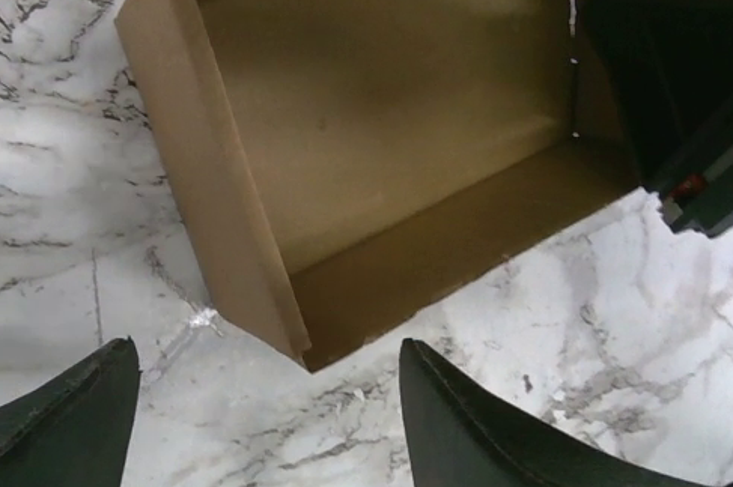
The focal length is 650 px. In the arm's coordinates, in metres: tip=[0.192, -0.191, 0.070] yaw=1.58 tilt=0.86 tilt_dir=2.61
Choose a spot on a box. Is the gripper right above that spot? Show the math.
Box: pixel (369, 74)
Where the gripper would land: (172, 305)
Offset right in the image ≈ 0.070 m
Offset up in the image ≈ 0.072 m
Image right, in the arm's axes = (cos(yaw), sin(yaw)) = (cos(1.58), sin(1.58)) = (-0.009, 1.000)
Image up, in the arm's axes = (-sin(yaw), cos(yaw)) = (-1.000, -0.009)
Move = offset right × image right + offset up × image up = 0.070 × (-0.009, 1.000) + 0.072 × (-1.000, -0.009) = (-0.073, 0.069) m
Goal = tip + move = (0.192, -0.191) + (-0.073, 0.069) = (0.119, -0.122) m
Distance to move = √((-0.073)² + 0.069²) = 0.100 m
Lined up (within 0.02 m)? 0.100 ≥ 0.02, so no
